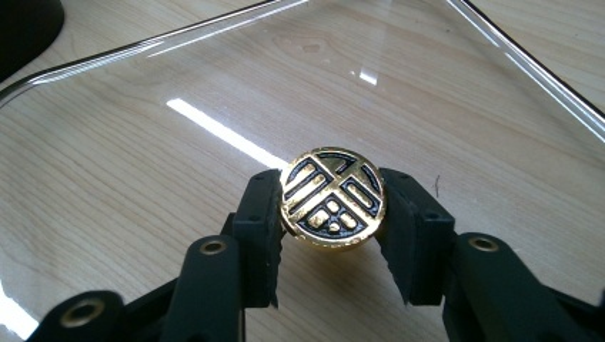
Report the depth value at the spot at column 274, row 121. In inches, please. 6.0 inches
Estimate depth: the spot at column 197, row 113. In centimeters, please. 15.7 centimeters
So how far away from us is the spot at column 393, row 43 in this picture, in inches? 6.8 inches
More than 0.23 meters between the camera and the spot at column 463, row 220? No
